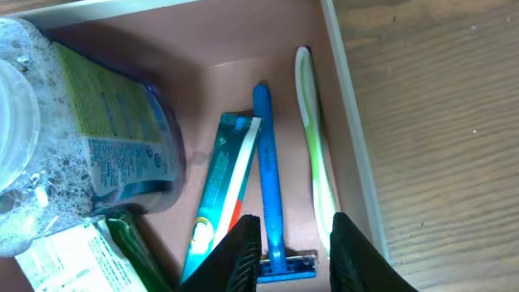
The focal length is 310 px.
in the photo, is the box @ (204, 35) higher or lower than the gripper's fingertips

higher

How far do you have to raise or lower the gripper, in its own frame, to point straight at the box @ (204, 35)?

up by 42 mm

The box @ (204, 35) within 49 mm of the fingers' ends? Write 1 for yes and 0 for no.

0

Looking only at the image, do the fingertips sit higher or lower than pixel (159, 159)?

lower

